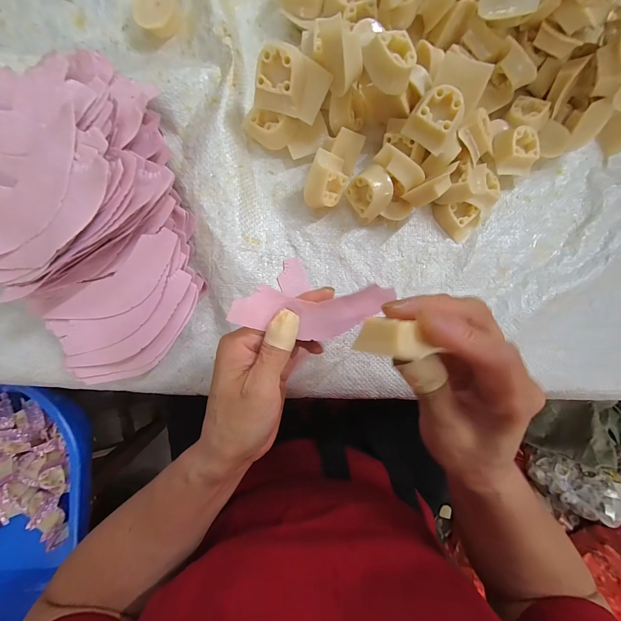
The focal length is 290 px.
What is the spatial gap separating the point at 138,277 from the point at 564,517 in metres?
1.231

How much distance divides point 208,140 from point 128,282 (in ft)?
0.453

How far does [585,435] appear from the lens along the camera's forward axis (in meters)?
0.719

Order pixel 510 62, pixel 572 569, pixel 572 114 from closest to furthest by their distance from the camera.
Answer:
pixel 572 569, pixel 510 62, pixel 572 114

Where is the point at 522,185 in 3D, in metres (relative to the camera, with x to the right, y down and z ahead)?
(0.218, -0.128, 0.295)

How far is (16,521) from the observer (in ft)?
1.509

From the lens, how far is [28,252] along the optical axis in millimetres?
199

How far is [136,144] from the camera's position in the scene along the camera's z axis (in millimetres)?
230

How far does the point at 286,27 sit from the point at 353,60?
129 mm

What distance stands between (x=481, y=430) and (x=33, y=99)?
35.2 centimetres

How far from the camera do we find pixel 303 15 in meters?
0.274

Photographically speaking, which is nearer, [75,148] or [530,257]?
[75,148]

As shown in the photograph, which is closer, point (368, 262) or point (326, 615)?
point (326, 615)

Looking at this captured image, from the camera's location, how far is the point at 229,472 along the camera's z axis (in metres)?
0.187

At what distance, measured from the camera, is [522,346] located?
0.287 metres

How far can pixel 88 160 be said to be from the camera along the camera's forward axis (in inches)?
7.37

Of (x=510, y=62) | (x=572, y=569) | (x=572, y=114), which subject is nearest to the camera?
(x=572, y=569)

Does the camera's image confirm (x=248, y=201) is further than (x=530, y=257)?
No

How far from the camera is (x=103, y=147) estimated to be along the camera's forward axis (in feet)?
0.625

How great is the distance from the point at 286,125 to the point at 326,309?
17.3 cm

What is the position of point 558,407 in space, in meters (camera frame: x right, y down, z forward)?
(0.668, 0.262, 0.774)

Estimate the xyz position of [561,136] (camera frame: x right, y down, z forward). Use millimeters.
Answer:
(250, -174, 286)

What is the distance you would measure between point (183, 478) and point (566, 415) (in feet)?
3.133
